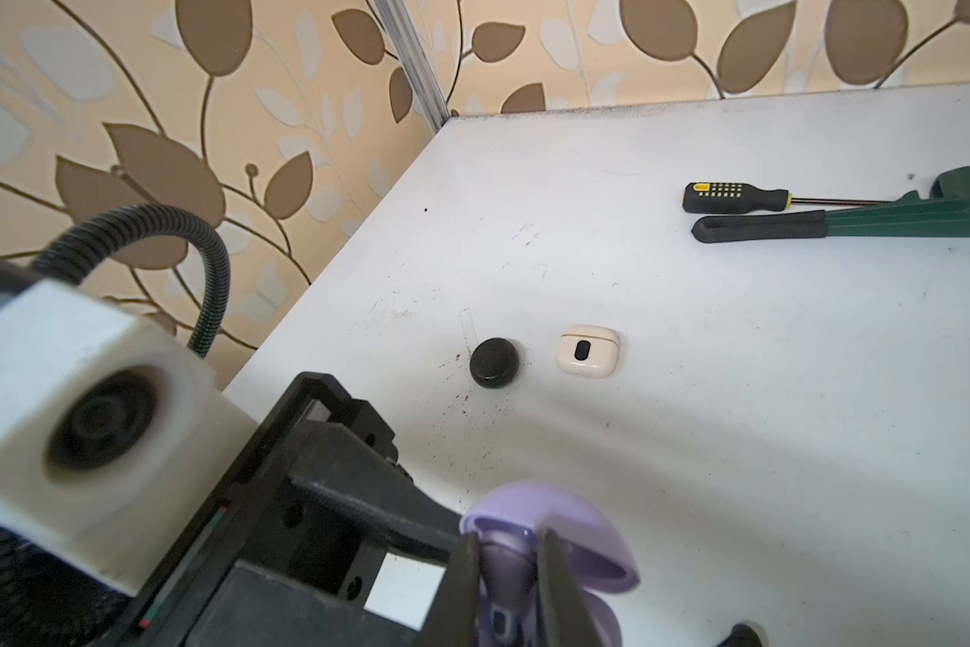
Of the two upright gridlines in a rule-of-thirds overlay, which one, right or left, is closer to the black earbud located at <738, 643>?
right
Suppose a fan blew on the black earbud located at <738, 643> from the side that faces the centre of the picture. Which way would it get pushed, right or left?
right
